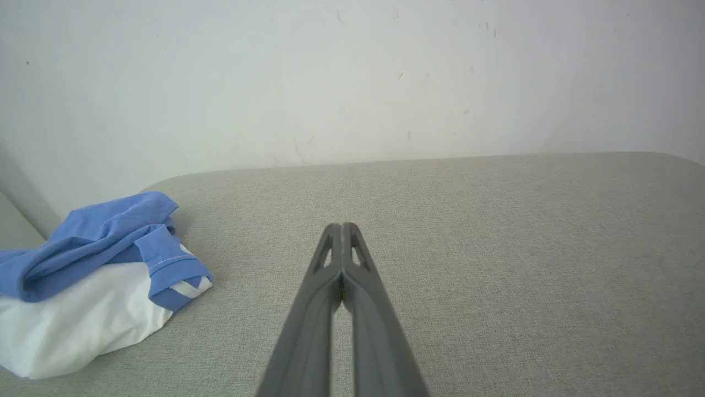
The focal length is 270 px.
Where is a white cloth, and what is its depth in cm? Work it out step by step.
Location: (101, 316)
Endpoints: (71, 287), (92, 359)
Size in the image = sqrt((92 - 71)^2 + (359 - 287)^2) = 75 px
Physical size: about 6.1 cm
Depth = focal length * physical size / size in the image = 270 * 6.1 / 75 = 22.0 cm
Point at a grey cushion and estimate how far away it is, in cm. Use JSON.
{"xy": [537, 250], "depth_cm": 28.2}
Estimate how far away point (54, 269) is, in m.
0.202
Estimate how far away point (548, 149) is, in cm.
66.7
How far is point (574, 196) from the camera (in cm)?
36.1
